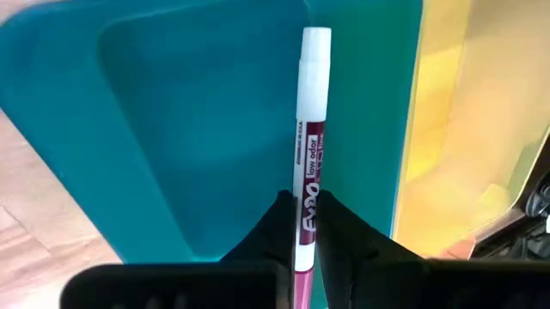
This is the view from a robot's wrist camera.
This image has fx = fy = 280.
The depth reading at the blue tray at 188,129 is 15.3 cm.
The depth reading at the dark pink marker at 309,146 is 9.4 cm.
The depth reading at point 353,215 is 8.2 cm.
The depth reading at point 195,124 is 15.3 cm.
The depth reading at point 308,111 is 9.0 cm.
